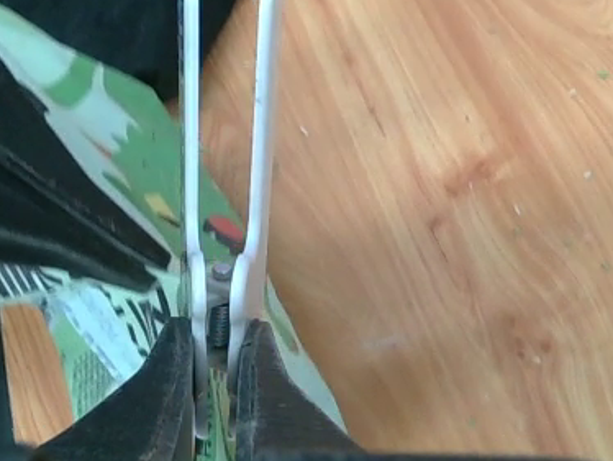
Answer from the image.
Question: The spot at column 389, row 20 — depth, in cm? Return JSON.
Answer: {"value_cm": 38.2}

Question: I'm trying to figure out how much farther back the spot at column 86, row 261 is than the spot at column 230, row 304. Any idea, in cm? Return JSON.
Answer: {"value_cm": 3.7}

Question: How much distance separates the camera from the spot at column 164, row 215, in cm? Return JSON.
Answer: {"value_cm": 22.1}

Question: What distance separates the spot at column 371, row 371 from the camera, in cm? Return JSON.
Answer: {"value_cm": 31.2}

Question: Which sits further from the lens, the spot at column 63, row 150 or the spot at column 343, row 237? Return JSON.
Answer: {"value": "spot at column 343, row 237"}

